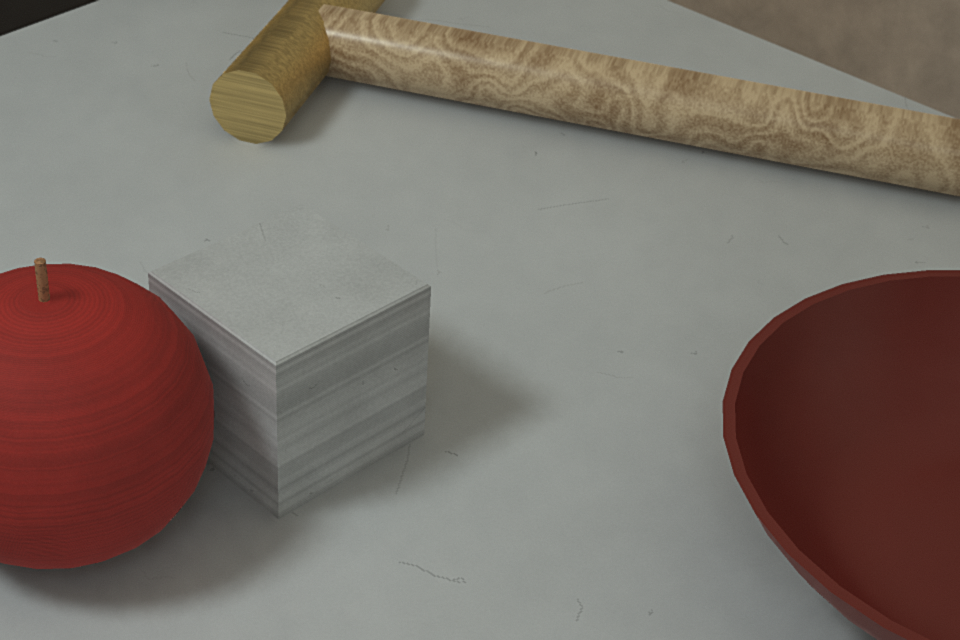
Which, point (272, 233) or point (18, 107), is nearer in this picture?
point (272, 233)

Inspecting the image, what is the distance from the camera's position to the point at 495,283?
505 mm

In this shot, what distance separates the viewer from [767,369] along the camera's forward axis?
42.9 cm

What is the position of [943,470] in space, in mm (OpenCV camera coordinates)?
(120, 39, 441)

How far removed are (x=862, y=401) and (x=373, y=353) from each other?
132 mm

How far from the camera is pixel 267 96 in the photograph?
551 mm

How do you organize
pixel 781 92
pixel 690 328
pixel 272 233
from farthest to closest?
pixel 781 92
pixel 690 328
pixel 272 233

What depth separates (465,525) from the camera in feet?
1.377

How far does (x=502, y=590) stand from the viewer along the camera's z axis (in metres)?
0.402

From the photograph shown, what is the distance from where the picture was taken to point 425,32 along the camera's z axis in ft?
1.904

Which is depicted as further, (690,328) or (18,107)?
(18,107)

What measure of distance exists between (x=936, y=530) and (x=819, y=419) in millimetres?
41

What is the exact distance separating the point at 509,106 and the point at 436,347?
132 millimetres

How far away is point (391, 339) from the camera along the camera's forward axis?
41.6 cm

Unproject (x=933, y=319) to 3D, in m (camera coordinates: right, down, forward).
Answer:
(0.123, 0.000, 0.458)

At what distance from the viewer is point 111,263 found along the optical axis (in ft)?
1.649

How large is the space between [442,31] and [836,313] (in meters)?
0.196

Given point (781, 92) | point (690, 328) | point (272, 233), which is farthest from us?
point (781, 92)

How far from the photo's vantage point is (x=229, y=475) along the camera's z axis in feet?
1.399

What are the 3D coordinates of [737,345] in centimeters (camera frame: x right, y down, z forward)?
(7.4, 0.7, 48.7)

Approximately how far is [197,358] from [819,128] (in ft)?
0.817

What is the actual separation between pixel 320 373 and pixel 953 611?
6.28 inches

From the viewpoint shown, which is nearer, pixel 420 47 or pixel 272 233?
pixel 272 233
